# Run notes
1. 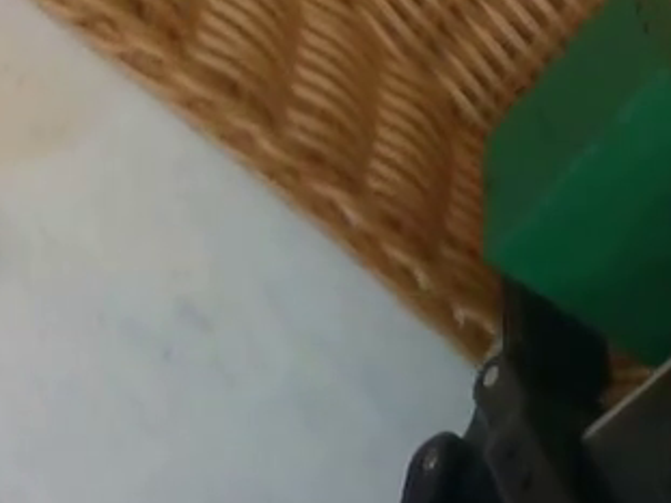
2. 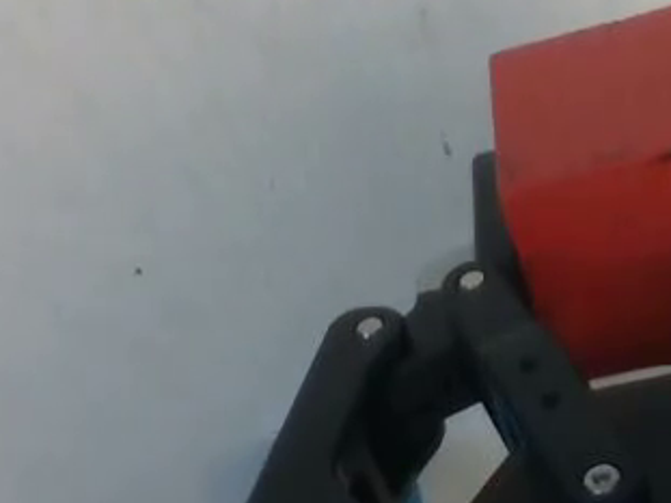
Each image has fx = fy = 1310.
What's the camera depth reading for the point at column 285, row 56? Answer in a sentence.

Measured from the camera, the point at column 285, row 56 is 40.6 centimeters away.

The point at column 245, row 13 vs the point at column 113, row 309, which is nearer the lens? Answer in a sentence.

Of the point at column 113, row 309 and the point at column 245, row 13, the one nearer the lens is the point at column 245, row 13.

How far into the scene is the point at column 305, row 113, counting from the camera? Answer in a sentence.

The distance from the camera to the point at column 305, row 113 is 41.4 centimeters.

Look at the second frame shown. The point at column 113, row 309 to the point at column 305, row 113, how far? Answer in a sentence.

The actual distance between the point at column 113, row 309 and the point at column 305, row 113 is close to 10.4 centimeters.

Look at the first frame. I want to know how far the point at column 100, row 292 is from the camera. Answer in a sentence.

Relative to the camera, the point at column 100, row 292 sits at a depth of 39.6 centimeters.

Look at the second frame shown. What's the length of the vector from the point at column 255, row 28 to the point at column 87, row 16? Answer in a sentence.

Between the point at column 255, row 28 and the point at column 87, row 16, the distance is 5.0 centimeters.

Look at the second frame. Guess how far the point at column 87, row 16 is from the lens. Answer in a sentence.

Seen from the camera, the point at column 87, row 16 lies at a depth of 40.8 centimeters.

